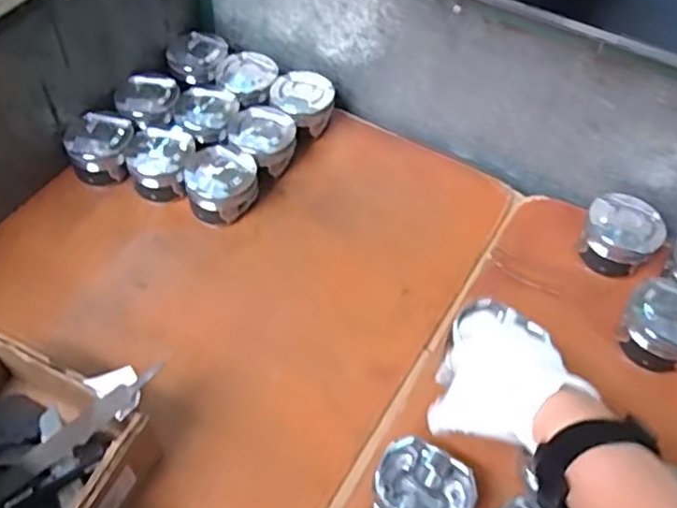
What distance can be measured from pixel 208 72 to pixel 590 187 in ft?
1.723

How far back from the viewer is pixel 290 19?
0.876 meters

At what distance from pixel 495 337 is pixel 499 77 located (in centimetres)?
37.2

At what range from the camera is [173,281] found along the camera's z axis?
748 mm

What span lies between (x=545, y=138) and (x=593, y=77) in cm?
10.9

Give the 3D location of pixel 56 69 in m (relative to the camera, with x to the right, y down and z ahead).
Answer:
(-0.334, -0.218, 0.775)

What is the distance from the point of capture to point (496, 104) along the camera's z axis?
0.812m

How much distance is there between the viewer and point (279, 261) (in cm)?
75.5

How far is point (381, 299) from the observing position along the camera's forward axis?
0.735 m

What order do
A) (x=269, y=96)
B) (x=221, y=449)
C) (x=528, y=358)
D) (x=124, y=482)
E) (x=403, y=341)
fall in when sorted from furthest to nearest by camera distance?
1. (x=269, y=96)
2. (x=403, y=341)
3. (x=221, y=449)
4. (x=124, y=482)
5. (x=528, y=358)

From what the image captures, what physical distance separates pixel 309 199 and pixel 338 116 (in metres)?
0.169

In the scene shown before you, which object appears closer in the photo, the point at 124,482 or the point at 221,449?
the point at 124,482

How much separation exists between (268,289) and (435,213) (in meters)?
0.229

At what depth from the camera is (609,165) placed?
2.614 feet

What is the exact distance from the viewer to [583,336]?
73.6 centimetres

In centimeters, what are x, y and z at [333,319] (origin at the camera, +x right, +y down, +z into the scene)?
(-0.6, 7.0, 71.8)

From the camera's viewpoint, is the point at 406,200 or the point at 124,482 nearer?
the point at 124,482

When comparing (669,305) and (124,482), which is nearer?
(124,482)

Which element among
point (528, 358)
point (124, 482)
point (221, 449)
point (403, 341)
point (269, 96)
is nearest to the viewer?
point (528, 358)

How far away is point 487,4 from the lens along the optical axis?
2.405ft

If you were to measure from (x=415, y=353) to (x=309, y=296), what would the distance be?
0.427ft

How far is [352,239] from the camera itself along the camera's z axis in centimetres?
77.9

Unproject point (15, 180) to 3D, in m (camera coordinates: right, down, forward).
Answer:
(-0.391, -0.089, 0.789)
